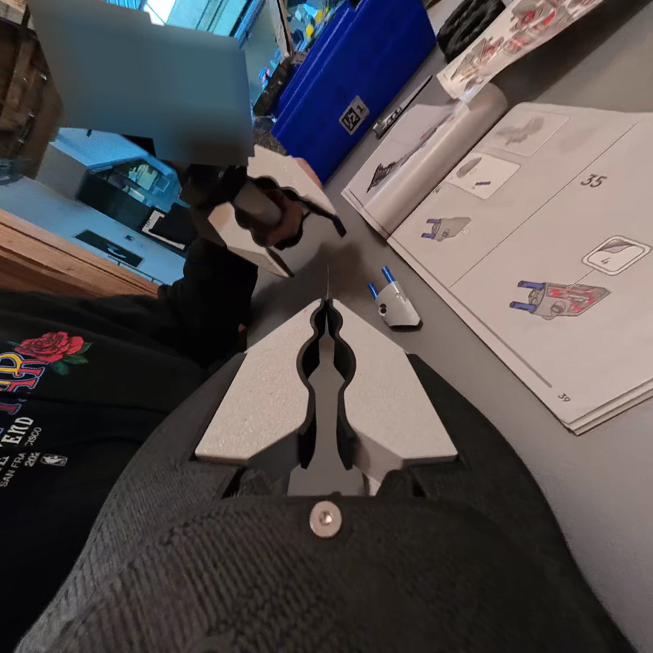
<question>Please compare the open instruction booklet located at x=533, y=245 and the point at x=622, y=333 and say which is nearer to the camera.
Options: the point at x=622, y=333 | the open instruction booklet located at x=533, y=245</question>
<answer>the point at x=622, y=333</answer>
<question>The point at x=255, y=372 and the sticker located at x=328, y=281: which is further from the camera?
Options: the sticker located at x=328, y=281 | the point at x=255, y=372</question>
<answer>the sticker located at x=328, y=281</answer>
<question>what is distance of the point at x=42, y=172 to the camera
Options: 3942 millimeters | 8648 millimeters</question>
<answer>3942 millimeters</answer>
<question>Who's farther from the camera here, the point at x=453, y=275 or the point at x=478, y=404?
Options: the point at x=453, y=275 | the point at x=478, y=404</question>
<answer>the point at x=453, y=275</answer>
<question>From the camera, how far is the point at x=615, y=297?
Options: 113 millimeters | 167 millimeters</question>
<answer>113 millimeters</answer>
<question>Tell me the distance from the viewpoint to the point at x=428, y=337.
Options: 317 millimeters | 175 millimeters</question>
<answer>175 millimeters</answer>
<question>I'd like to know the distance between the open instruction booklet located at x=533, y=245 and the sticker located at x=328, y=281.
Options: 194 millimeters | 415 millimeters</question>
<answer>194 millimeters</answer>
